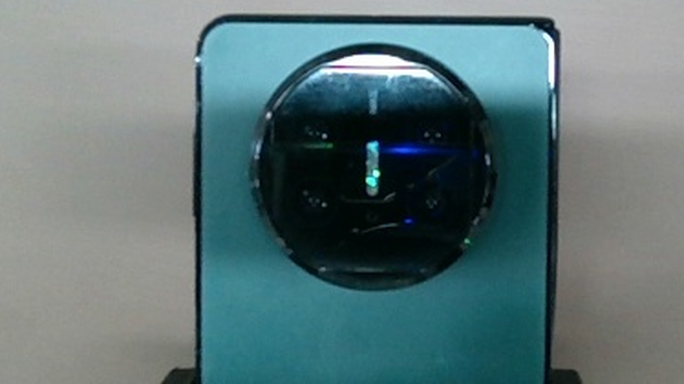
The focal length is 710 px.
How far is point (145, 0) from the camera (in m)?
0.20
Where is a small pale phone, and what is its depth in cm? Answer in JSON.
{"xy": [377, 152], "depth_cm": 12.8}
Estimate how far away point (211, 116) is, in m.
0.13
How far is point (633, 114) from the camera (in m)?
0.20
